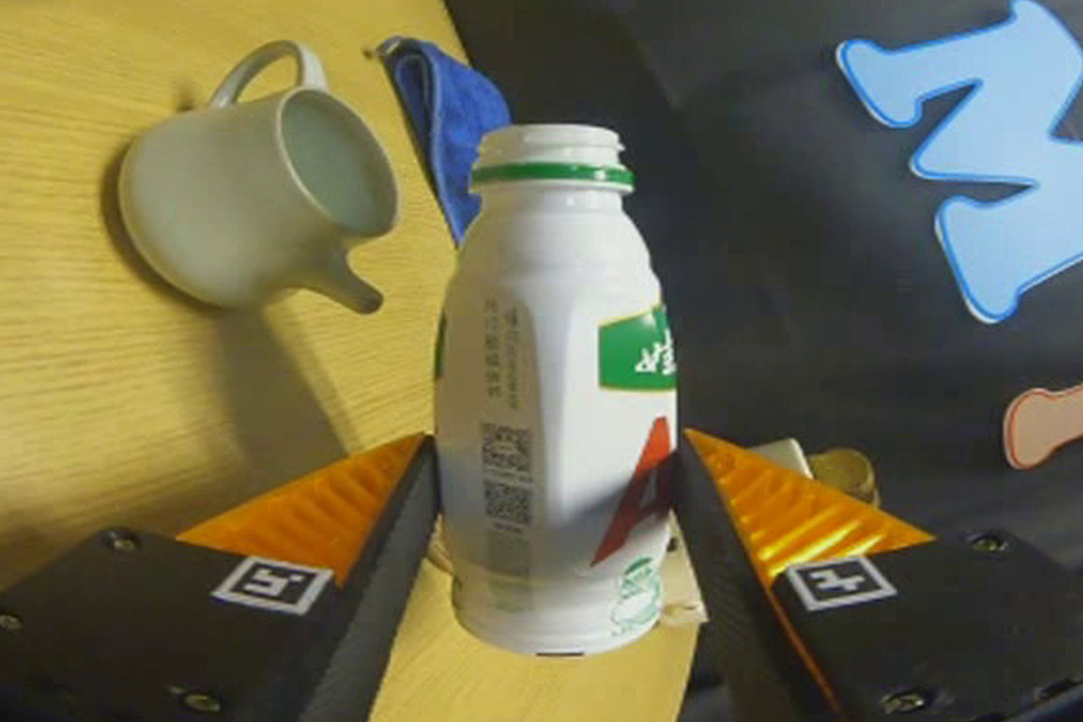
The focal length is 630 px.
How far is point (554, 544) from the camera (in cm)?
12.2
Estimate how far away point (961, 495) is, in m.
0.47
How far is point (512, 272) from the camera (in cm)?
12.6
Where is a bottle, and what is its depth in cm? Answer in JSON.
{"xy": [560, 435], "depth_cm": 12.2}
